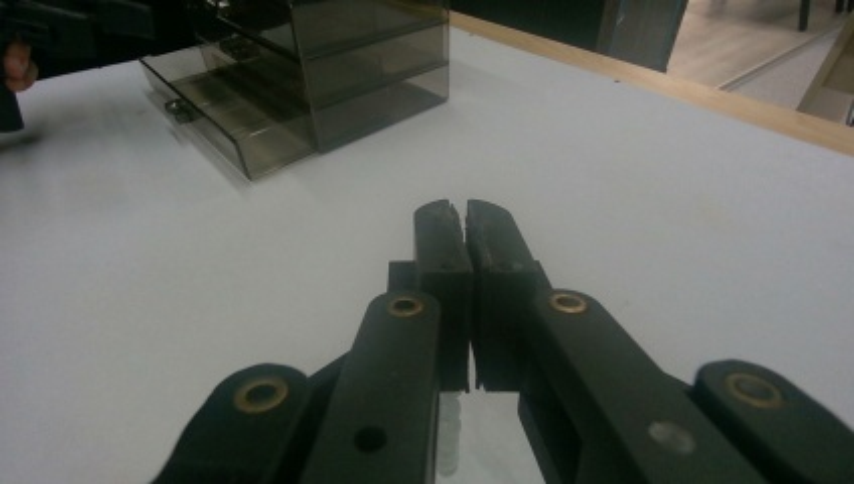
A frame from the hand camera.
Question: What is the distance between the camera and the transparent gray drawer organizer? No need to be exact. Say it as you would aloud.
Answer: three hundred forty-four millimetres

